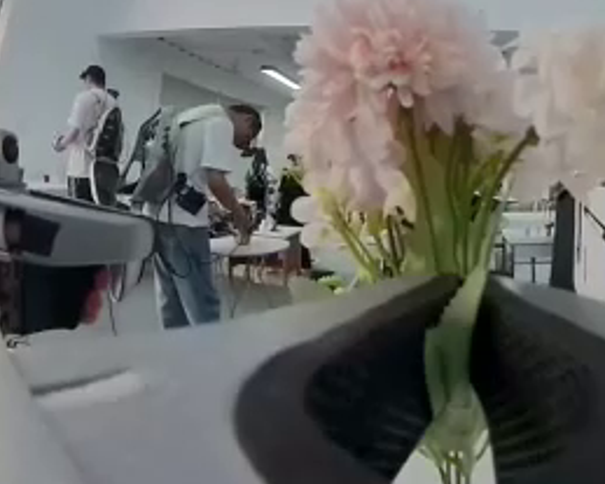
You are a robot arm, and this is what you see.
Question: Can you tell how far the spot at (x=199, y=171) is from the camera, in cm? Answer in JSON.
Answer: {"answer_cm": 171.2}

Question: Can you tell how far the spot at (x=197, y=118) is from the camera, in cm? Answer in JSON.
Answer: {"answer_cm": 175.7}

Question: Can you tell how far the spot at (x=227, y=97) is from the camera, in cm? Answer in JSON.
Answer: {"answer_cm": 643.3}

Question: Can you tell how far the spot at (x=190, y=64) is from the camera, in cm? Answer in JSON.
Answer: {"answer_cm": 539.0}

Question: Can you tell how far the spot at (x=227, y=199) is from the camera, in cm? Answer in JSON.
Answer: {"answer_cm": 166.9}

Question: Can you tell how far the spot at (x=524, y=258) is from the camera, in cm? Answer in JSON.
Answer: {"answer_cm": 289.7}

